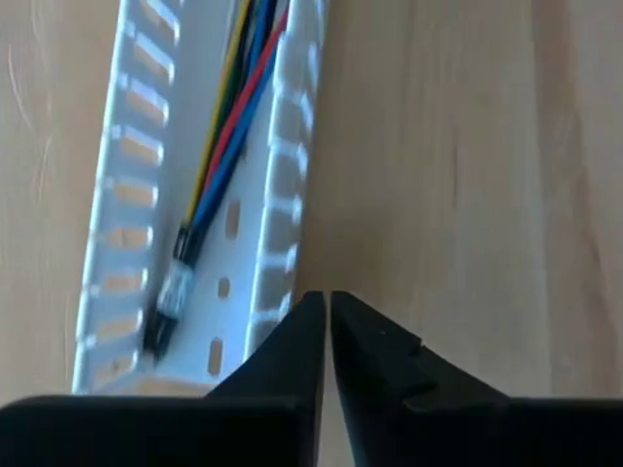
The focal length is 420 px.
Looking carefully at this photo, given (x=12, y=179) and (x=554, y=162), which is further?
(x=12, y=179)

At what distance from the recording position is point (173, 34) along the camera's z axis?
0.503 ft

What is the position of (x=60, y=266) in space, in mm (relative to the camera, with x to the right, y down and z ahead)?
(-100, 13, 159)

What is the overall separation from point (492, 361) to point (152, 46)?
159 mm

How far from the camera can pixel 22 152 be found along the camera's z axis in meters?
0.163

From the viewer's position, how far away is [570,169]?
0.461 feet

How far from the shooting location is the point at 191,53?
0.154m

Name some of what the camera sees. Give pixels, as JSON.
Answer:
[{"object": "cables", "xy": [236, 91]}]

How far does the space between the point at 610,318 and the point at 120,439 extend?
0.152m

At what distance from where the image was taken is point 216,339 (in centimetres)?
15.2

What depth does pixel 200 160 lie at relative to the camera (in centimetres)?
15.3

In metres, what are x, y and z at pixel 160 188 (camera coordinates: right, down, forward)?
(-0.056, -0.017, 0.153)

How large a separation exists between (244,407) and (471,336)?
0.410 ft

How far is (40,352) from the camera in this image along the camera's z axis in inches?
6.27

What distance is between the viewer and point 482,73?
0.474 ft

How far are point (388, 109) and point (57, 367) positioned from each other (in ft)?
0.523

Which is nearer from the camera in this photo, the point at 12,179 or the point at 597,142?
the point at 597,142
